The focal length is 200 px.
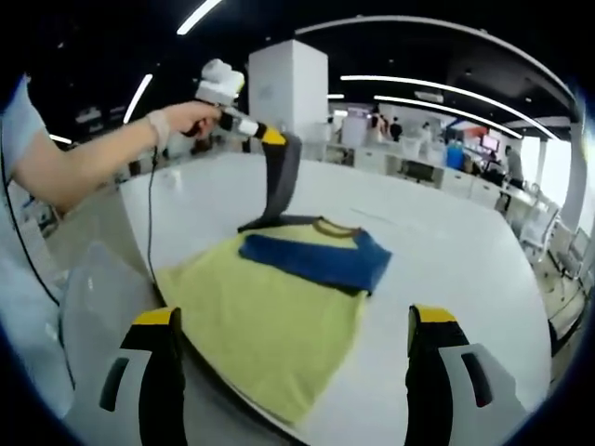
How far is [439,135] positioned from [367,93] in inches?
134.31

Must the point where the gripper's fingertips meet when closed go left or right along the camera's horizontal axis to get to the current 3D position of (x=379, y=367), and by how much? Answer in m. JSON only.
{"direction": "right", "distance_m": 0.102}

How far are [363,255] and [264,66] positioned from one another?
11.507 feet

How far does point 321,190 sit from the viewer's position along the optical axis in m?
0.790

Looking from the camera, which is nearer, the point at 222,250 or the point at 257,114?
the point at 222,250

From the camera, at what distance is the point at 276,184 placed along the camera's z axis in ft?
1.253

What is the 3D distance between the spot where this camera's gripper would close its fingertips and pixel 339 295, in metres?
0.210

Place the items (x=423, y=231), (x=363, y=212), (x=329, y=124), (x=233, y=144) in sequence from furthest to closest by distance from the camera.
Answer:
(x=233, y=144) > (x=329, y=124) > (x=363, y=212) > (x=423, y=231)

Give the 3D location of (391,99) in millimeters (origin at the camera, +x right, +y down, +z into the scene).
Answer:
(3785, -4803, 5866)

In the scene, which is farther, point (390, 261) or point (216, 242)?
point (216, 242)

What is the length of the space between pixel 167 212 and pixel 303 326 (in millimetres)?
631

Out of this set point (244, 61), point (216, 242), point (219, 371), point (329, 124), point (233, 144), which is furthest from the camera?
point (233, 144)

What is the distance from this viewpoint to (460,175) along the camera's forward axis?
159.7 centimetres

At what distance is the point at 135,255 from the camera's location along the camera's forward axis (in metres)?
0.390

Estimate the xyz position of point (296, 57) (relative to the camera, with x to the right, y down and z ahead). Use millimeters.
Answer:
(27, -2577, 2247)

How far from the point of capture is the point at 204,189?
33.06 inches

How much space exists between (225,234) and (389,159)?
2.570 metres

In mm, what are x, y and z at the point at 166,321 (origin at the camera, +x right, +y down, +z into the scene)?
(-70, 54, 82)

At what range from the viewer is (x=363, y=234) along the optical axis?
1.559ft

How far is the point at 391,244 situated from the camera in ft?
1.458

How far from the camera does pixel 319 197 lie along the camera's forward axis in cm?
72.5

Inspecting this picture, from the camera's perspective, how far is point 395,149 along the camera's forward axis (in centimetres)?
243.2

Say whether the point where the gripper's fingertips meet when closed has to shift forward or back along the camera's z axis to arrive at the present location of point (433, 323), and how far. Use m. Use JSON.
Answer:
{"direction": "back", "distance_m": 0.054}

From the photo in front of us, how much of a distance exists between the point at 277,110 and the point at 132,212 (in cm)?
284.5

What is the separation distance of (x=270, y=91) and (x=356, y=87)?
510.8cm

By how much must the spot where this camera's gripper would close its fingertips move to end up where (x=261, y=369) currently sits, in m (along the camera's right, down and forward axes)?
(-0.053, 0.131, 0.071)

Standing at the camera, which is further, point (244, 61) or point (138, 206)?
point (244, 61)
